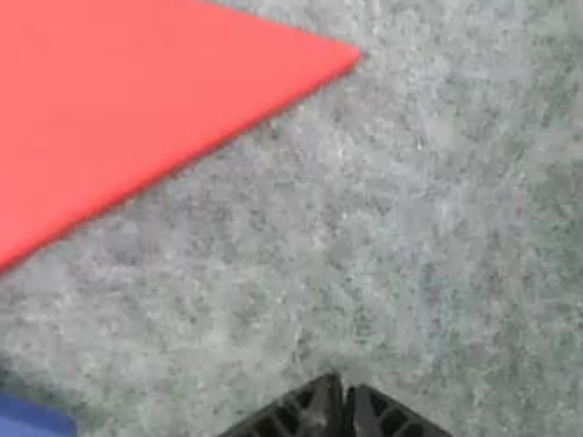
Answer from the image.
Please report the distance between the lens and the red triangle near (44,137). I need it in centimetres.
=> In camera coordinates, the red triangle near (44,137) has a depth of 14.0 cm.
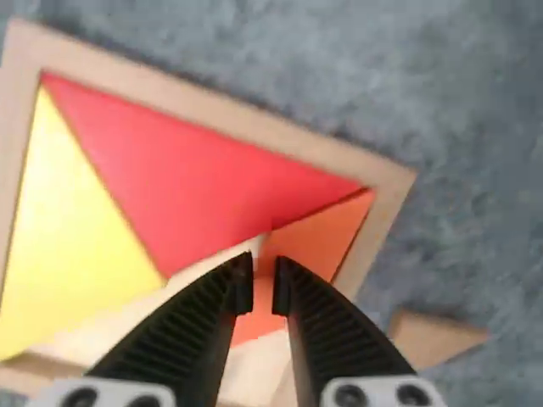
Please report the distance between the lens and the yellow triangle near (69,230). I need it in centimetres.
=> In camera coordinates, the yellow triangle near (69,230) has a depth of 12.9 cm.
